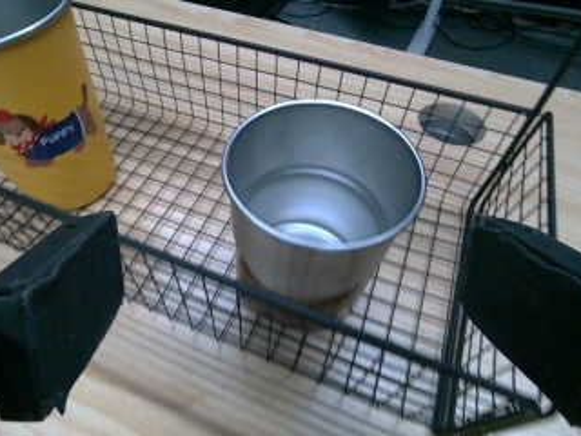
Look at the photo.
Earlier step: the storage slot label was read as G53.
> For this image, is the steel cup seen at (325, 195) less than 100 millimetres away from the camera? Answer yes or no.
no
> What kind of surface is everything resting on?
A light wood-grain tabletop
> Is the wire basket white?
No, the wire basket is black.
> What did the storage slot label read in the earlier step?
The storage slot label read G53.
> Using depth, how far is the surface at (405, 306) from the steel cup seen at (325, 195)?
72 millimetres
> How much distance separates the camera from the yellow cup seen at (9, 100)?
165 millimetres
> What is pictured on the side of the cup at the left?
It has a cartoon brown dog with the word "PUPPY" on its blue clothing.
